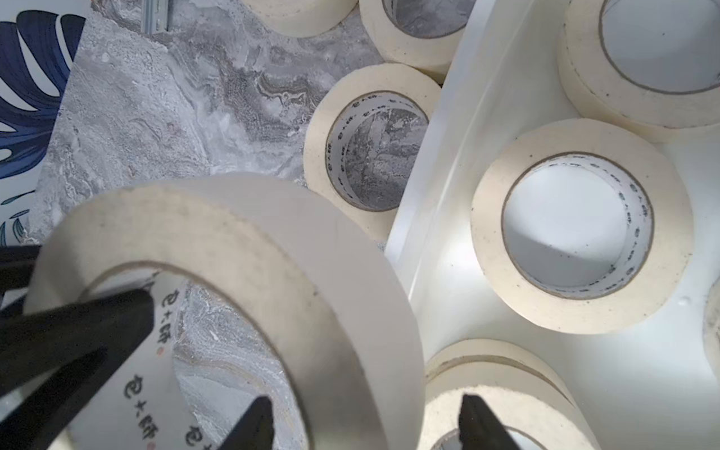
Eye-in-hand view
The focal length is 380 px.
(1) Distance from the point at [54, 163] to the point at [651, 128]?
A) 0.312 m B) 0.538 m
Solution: B) 0.538 m
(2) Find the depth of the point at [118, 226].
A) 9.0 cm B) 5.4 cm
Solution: A) 9.0 cm
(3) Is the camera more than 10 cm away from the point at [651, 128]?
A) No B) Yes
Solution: B) Yes
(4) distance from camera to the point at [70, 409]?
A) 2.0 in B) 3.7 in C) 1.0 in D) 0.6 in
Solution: B) 3.7 in
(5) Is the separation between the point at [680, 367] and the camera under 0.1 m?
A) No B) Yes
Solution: A) No
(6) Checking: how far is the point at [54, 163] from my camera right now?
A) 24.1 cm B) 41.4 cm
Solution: B) 41.4 cm
